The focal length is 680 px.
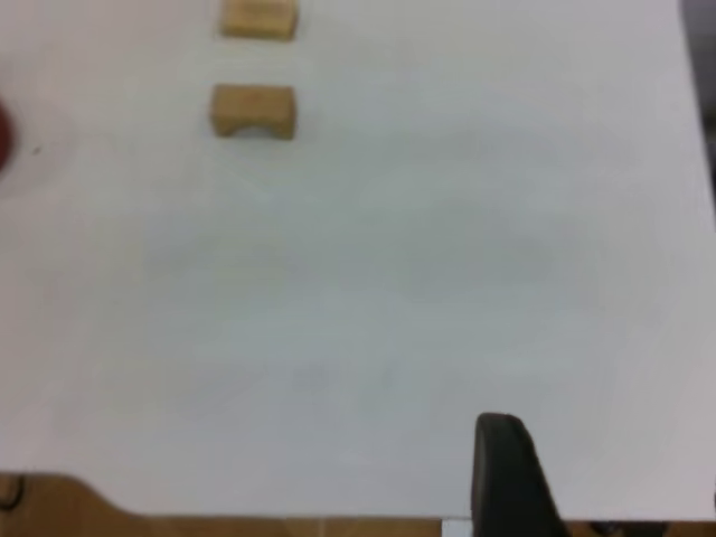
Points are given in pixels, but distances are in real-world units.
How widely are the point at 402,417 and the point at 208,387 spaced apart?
0.440ft

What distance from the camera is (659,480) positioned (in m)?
0.437

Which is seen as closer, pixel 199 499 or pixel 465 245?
pixel 199 499

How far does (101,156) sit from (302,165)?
161mm

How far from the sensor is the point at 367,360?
0.472 metres

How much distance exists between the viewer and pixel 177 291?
1.632ft

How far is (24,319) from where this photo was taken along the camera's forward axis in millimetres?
493

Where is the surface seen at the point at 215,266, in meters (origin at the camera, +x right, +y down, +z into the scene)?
(-0.102, -0.006, 0.504)

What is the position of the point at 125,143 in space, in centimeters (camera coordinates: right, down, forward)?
(-18.1, -10.5, 54.8)

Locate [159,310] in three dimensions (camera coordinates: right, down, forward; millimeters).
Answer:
(-139, 26, 493)

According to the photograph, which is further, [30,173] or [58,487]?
[30,173]

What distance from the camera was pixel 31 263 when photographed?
0.510m

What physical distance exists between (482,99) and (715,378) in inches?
10.57

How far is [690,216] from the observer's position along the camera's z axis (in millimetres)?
505

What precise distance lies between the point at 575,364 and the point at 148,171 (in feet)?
1.150

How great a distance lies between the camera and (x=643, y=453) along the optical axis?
44.3 cm

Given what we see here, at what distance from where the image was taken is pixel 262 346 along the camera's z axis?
0.479m

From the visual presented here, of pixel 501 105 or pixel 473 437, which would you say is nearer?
pixel 473 437

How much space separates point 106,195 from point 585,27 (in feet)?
1.356

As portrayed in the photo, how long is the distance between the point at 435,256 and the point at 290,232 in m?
0.111

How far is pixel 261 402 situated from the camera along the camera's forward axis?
0.464 metres
